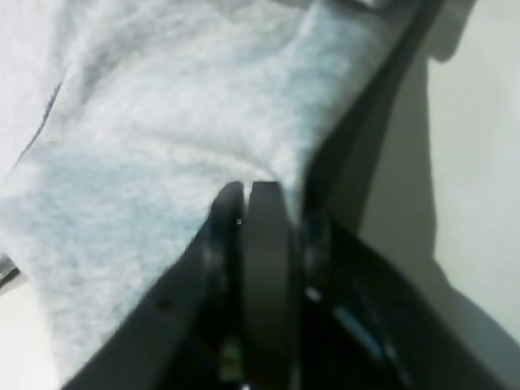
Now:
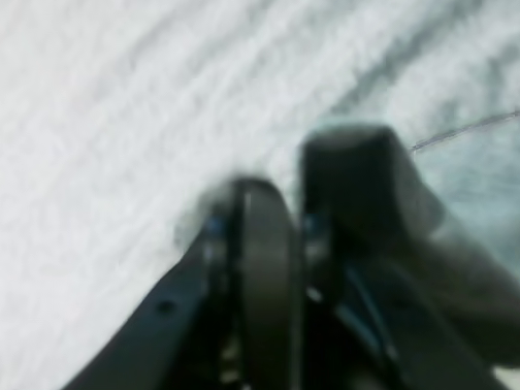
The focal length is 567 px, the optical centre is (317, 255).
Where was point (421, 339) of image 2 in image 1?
on the gripper
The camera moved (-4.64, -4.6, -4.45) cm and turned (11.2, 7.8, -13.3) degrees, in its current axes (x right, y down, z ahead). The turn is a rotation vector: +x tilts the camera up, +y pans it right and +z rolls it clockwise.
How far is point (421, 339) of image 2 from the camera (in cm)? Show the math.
Match in image 1: it moves with the camera, so can't triangulate
Depth ≈ 7.7 cm
